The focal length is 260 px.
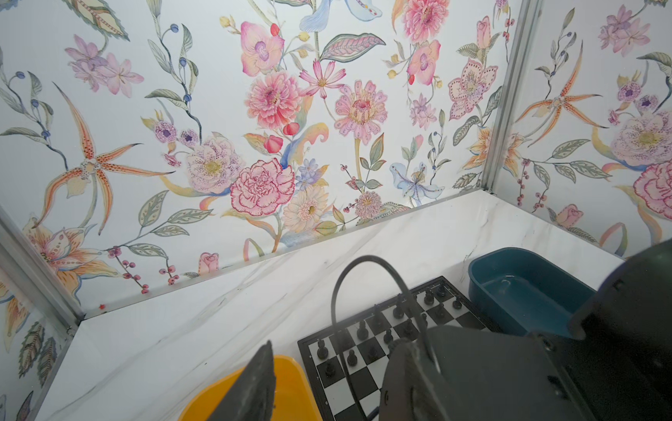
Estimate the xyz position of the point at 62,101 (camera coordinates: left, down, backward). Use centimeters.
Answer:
(45.1, -16.8, -43.7)

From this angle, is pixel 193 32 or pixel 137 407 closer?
pixel 137 407

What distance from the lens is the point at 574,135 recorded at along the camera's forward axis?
0.67 m

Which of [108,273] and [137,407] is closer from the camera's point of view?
[137,407]

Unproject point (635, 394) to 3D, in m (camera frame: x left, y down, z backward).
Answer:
(-0.118, 0.068, -0.101)

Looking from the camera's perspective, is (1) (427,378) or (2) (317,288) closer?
(1) (427,378)

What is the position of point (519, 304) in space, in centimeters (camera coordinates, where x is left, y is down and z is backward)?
(-35.2, 16.7, -49.3)

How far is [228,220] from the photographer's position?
0.64 m

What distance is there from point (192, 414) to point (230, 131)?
46.0 centimetres

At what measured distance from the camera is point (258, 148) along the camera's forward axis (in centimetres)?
59.7

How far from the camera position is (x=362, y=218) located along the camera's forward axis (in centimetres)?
79.6

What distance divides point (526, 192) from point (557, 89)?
284 millimetres

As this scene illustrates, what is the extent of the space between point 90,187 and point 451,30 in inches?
33.98

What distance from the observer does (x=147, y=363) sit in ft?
1.50

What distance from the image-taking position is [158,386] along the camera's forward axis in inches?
16.66

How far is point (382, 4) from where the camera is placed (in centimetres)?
57.2

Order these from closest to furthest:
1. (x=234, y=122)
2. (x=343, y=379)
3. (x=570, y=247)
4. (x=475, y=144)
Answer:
(x=343, y=379) → (x=234, y=122) → (x=570, y=247) → (x=475, y=144)

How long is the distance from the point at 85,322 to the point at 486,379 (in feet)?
2.42

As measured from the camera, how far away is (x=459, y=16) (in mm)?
647

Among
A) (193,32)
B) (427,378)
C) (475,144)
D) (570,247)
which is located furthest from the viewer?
(475,144)

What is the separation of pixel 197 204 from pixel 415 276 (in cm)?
50.9

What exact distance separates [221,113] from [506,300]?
26.21 inches

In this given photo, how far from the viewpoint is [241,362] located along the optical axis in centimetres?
44.4
